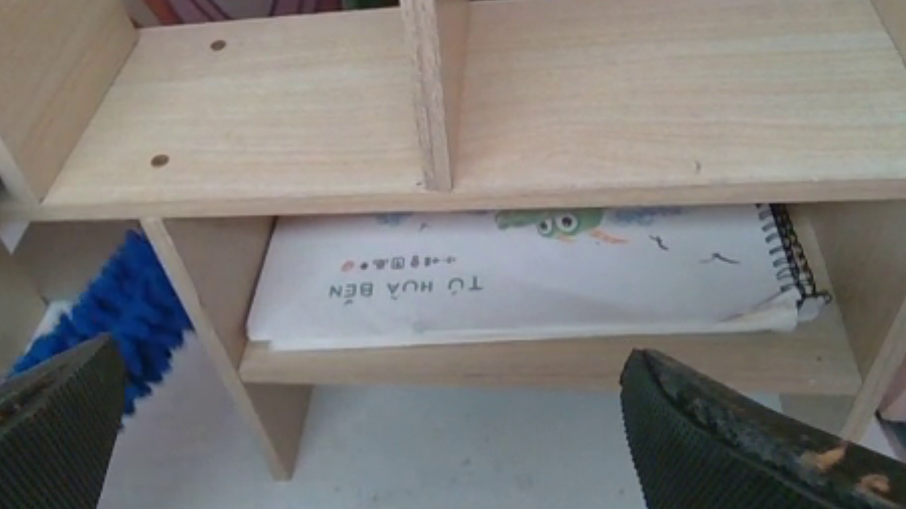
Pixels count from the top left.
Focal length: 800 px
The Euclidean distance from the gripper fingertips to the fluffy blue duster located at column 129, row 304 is 292 millimetres.
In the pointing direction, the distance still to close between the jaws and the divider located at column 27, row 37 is 216 millimetres.
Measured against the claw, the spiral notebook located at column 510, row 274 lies right.
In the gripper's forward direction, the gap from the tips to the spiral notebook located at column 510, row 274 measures 189 millimetres.
